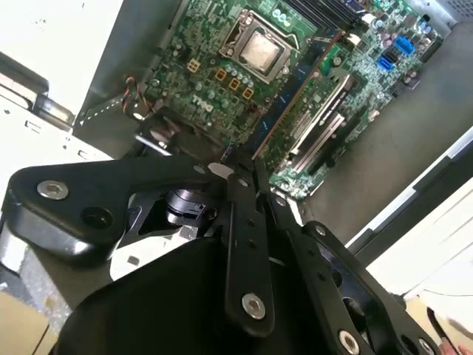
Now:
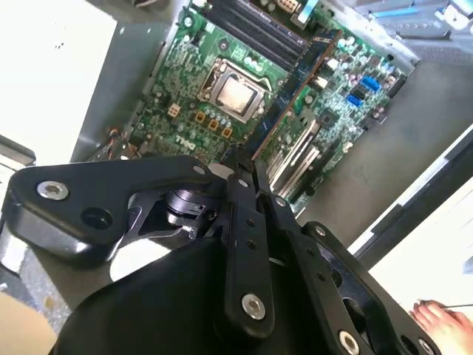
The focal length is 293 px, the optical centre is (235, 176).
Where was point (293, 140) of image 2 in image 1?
[323, 97]
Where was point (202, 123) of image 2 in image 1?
[222, 82]
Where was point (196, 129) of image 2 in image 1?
[216, 88]
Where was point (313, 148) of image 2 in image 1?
[338, 114]
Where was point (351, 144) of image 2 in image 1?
[377, 112]
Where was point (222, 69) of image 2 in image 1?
[248, 22]
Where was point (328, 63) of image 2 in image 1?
[363, 18]
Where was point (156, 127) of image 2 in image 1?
[172, 85]
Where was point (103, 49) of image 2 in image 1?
out of view
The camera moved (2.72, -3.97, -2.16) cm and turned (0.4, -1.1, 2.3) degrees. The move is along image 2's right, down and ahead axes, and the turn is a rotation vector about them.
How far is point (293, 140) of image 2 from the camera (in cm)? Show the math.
Same point in image 1: (323, 97)
Lens distortion: small
With the camera's turn undone = (323, 97) rotated by (-0.4, 1.1, -2.3) degrees = (326, 95)
Disparity in y = 95 − 140 = -45 px
Pixels from centre = 95 − 176 = -81 px
Depth = (focal length × move down − pixels from centre × move ahead) ÷ disparity = (293 × (-3.97) − (-81) × (-2.16)) ÷ (-45) = (-1163.21 − 174.96) ÷ (-45) = -1338.17 ÷ (-45) = 29.7 cm
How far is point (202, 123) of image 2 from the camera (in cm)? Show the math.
Same point in image 1: (222, 82)
Lens distortion: small
With the camera's turn undone = (222, 82) rotated by (-0.4, 1.1, -2.3) degrees = (224, 85)
Disparity in y = 85 − 123 = -38 px
Pixels from centre = 85 − 176 = -91 px
Depth = (focal length × move down − pixels from centre × move ahead) ÷ disparity = (293 × (-3.97) − (-91) × (-2.16)) ÷ (-38) = (-1163.21 − 196.56) ÷ (-38) = -1359.77 ÷ (-38) = 35.8 cm
